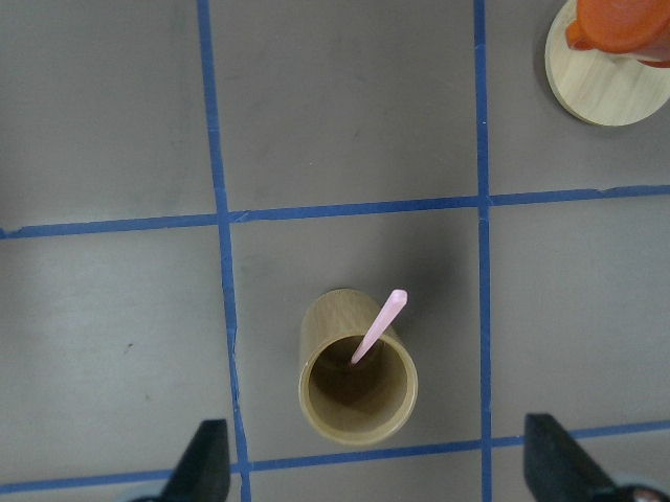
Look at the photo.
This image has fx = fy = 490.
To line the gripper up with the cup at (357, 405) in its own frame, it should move 0.003 m right and 0.088 m down.
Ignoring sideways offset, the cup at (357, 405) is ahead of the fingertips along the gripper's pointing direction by 0.214 m.
